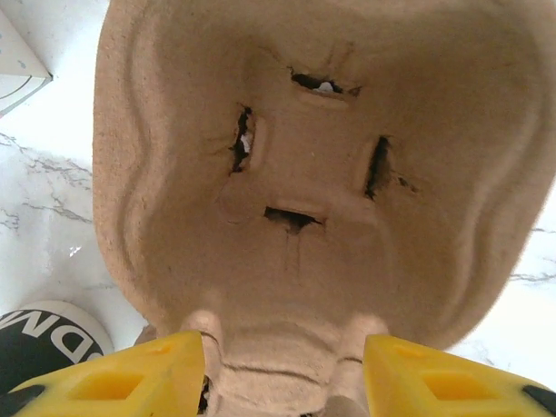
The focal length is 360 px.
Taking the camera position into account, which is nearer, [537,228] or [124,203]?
[124,203]

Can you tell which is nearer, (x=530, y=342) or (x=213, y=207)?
(x=213, y=207)

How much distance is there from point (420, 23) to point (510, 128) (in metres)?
0.03

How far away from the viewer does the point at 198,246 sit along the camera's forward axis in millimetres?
106

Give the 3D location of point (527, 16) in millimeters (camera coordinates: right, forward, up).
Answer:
(50, 71, 38)

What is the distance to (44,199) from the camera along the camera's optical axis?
17.5cm

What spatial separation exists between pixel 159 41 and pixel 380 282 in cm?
8.8

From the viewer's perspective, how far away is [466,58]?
0.278 ft

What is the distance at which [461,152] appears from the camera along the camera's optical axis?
0.303 feet

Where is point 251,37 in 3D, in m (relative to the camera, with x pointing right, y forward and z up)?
(-0.007, 0.094, 0.045)

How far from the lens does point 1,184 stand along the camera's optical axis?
0.569 ft

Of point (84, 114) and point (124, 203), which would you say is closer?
point (124, 203)

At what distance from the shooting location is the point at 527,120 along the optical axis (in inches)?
3.15

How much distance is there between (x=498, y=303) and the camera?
0.589 ft

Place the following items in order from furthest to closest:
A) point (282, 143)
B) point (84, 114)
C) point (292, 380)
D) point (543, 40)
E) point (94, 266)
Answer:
point (94, 266), point (84, 114), point (282, 143), point (292, 380), point (543, 40)

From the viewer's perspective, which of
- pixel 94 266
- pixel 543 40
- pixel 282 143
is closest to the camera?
pixel 543 40

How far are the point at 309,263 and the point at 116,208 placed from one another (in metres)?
0.06

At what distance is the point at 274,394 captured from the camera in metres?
0.10

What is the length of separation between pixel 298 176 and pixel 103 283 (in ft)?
0.42

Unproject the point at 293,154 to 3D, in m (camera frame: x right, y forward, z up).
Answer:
(0.005, 0.121, 0.018)

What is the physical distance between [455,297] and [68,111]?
171mm

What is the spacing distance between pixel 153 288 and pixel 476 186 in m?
0.09

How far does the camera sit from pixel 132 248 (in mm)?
89
